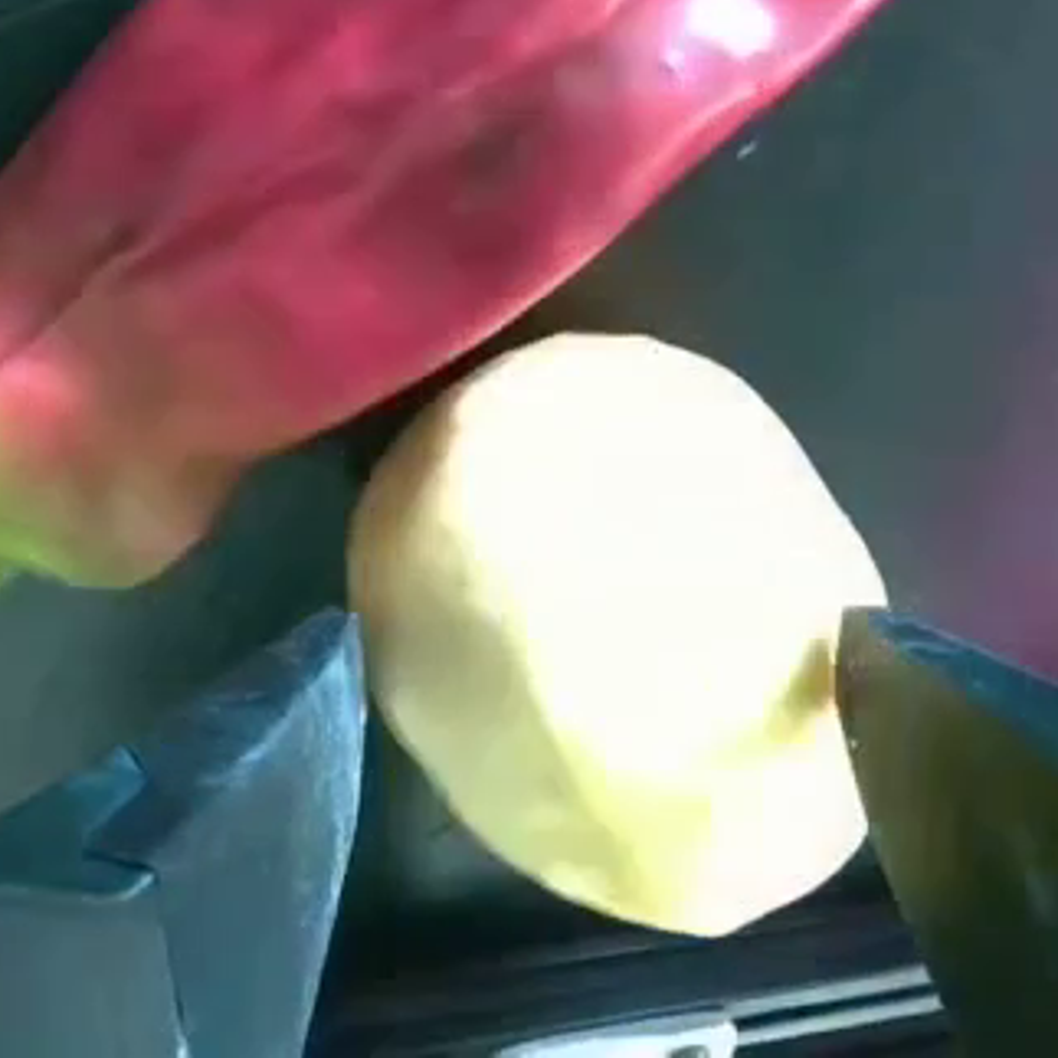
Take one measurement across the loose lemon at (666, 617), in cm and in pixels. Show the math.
True span: about 5.6 cm
Edges: (410, 758), (846, 519)
Span in pixels = sqrt((846 - 410)^2 + (758 - 519)^2) = 497 px
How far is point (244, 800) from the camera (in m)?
0.07
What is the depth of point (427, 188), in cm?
8.5
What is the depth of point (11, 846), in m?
0.06
